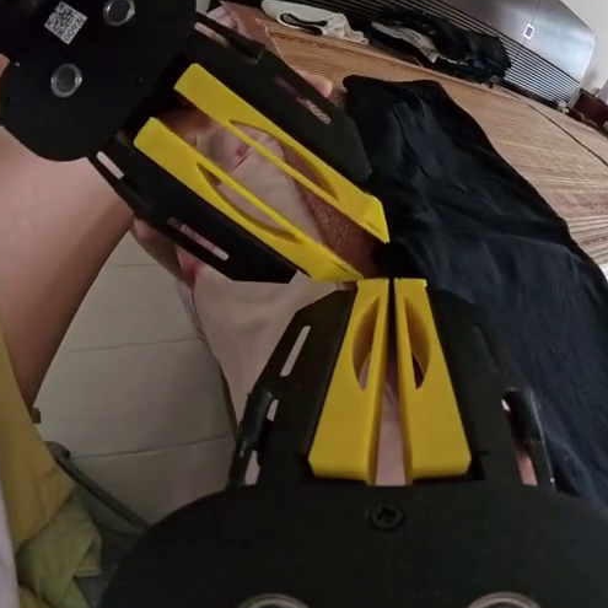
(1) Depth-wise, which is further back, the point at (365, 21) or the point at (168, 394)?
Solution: The point at (365, 21), I'd say.
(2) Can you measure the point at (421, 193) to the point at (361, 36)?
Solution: Around 885 mm.
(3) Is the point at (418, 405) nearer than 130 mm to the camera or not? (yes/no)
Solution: yes
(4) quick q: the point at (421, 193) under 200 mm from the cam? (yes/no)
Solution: no
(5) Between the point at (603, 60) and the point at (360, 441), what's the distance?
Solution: 3010 mm or so.
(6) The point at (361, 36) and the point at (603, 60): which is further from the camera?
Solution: Probably the point at (603, 60).
